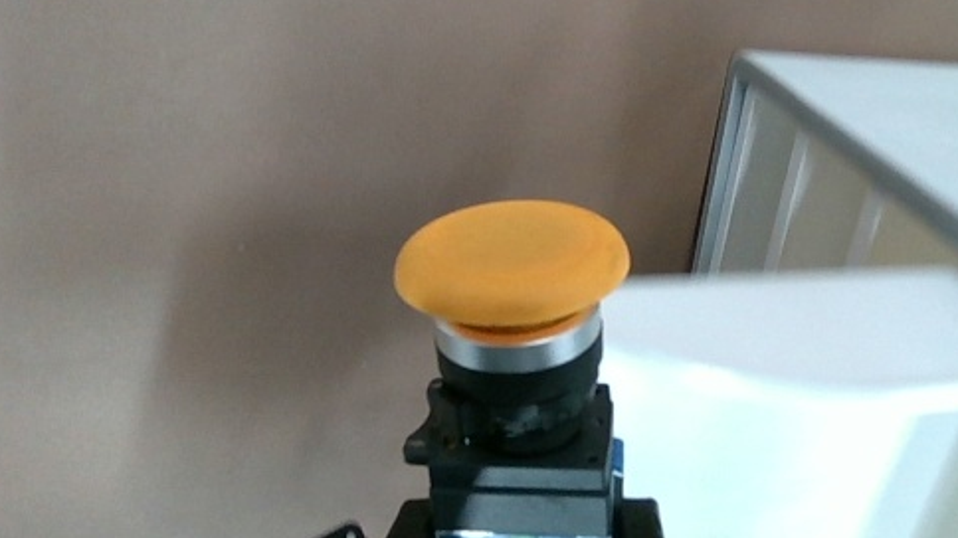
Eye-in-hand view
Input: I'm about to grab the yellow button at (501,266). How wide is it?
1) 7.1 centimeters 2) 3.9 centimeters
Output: 2) 3.9 centimeters
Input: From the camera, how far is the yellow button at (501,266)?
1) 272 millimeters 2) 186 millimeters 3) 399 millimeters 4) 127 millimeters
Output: 4) 127 millimeters
